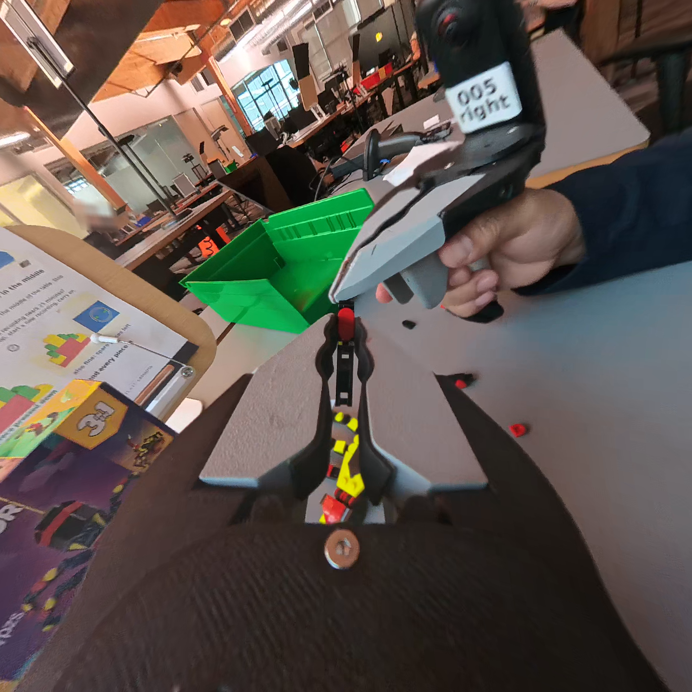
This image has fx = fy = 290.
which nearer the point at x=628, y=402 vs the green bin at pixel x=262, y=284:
point at x=628, y=402
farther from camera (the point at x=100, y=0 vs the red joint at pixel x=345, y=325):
point at x=100, y=0
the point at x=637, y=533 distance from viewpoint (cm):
14
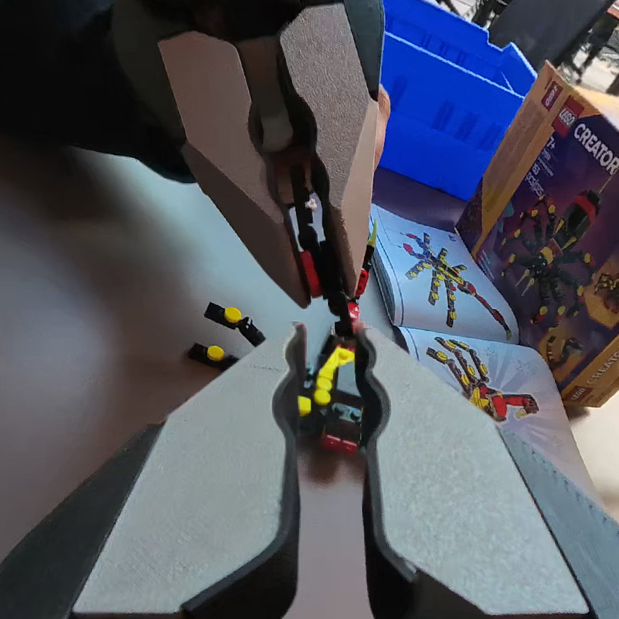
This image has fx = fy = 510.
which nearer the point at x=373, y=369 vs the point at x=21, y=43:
point at x=373, y=369
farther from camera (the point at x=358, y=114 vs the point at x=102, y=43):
point at x=102, y=43
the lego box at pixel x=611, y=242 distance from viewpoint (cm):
29
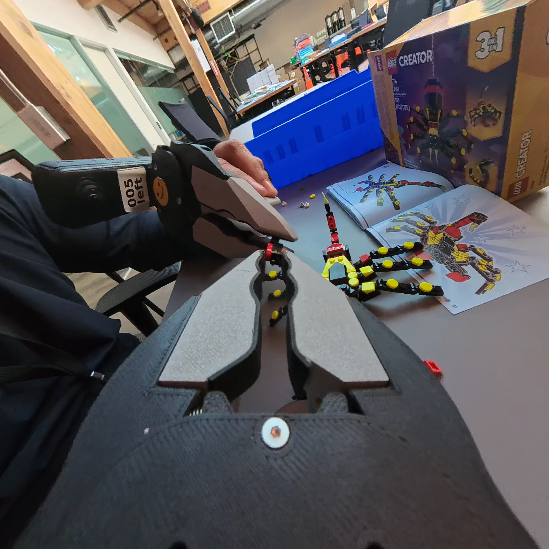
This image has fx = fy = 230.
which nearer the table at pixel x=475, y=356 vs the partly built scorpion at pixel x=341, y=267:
table
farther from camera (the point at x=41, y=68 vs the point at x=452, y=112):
point at x=41, y=68
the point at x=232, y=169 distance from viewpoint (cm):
20
